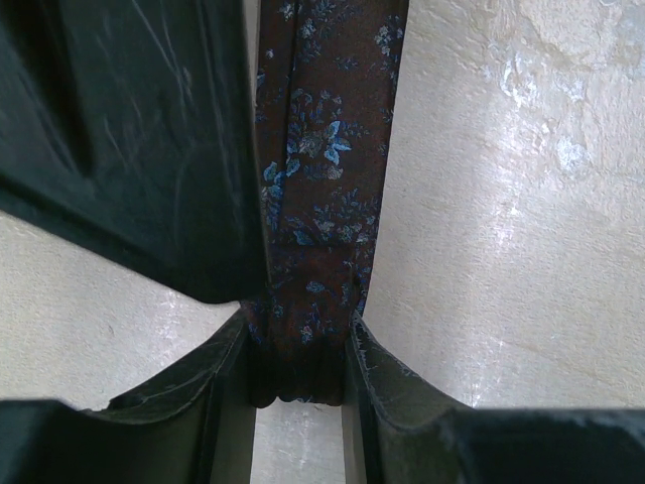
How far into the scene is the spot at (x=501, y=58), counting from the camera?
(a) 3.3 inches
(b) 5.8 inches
b
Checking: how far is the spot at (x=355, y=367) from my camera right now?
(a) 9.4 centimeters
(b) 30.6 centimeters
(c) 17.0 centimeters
a
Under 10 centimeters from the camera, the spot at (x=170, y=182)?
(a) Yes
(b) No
a
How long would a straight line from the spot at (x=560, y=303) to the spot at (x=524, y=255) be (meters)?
0.021 meters
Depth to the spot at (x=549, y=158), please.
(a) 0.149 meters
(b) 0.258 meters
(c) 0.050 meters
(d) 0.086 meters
a
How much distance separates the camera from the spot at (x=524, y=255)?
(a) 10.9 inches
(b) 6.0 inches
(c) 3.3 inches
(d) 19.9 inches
b
